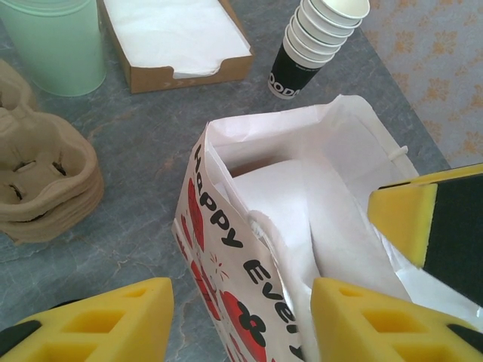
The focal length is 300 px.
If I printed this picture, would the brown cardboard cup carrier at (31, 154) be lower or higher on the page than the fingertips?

Higher

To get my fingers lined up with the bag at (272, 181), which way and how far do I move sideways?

Right by 3.0cm

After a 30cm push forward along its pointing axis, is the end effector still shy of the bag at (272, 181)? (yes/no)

No

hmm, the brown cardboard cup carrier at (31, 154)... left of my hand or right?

Left

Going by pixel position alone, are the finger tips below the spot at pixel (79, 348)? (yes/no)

No

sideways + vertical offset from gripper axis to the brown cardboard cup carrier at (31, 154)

Left by 22.3cm and down by 3.8cm

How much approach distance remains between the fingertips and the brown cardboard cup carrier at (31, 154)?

22.0cm

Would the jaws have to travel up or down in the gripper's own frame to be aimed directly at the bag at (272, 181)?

Down

